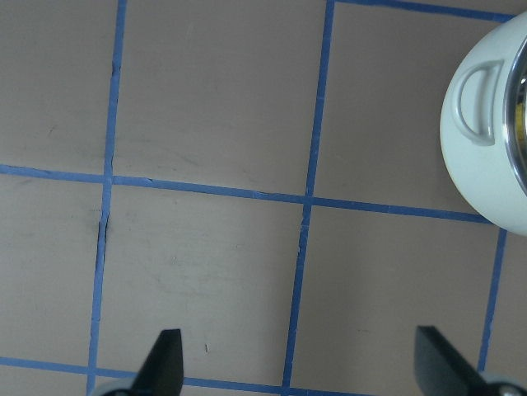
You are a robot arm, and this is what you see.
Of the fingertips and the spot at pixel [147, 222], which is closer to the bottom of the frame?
the fingertips

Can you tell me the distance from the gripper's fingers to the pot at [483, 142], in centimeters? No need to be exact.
27

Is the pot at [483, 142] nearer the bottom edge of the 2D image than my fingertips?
no

